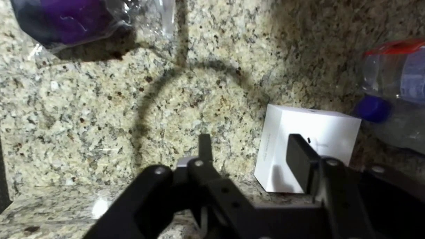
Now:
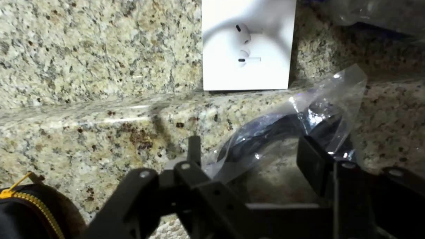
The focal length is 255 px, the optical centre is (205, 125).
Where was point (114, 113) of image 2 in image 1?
hidden
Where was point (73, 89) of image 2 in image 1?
[117, 170]
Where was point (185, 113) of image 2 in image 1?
hidden
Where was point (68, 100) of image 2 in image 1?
[108, 182]
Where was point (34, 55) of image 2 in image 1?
[82, 133]
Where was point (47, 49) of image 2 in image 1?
[99, 128]
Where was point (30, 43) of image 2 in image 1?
[81, 120]
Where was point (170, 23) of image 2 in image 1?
[233, 118]
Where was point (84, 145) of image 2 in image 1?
out of view
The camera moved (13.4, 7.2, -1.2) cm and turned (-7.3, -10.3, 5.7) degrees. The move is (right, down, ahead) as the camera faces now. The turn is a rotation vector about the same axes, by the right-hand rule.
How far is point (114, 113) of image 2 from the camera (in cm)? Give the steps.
Same point in image 1: hidden, so can't triangulate
Depth ≈ 24.7 cm
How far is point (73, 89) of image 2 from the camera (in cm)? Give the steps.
Same point in image 1: (117, 170)
Lens distortion: small
With the camera's turn undone = (117, 170) rotated by (7.3, 10.3, -5.7) degrees = (170, 142)
Shift in x = 170 - 73 = 97 px
Pixels from centre = 170 - 205 = -35 px
Depth = (focal length × move right - pixels from centre × move ahead) / shift = (255 × 13.4 - (-35) × (-1.2)) / 97 = (3417 - 42) / 97 = 3375 / 97 = 34.8 cm
